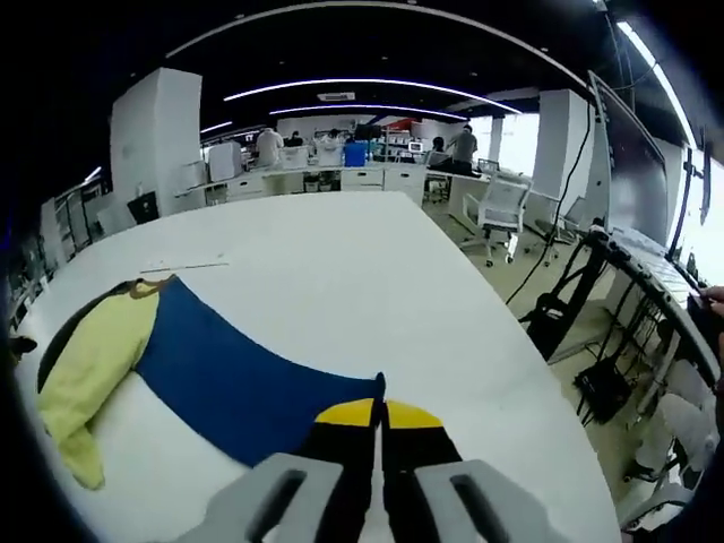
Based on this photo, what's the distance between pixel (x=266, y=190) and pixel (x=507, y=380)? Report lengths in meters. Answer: 2.44 m
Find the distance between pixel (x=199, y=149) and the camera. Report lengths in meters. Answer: 2.24 m
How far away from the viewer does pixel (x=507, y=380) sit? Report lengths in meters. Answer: 0.20 m
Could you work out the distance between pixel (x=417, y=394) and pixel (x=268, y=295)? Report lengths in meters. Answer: 0.23 m
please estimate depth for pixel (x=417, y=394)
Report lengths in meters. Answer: 0.19 m
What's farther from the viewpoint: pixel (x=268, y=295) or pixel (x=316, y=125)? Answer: pixel (x=316, y=125)
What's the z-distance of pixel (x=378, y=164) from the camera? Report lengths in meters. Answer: 2.29 m
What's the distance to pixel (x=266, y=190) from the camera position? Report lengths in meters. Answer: 2.04 m
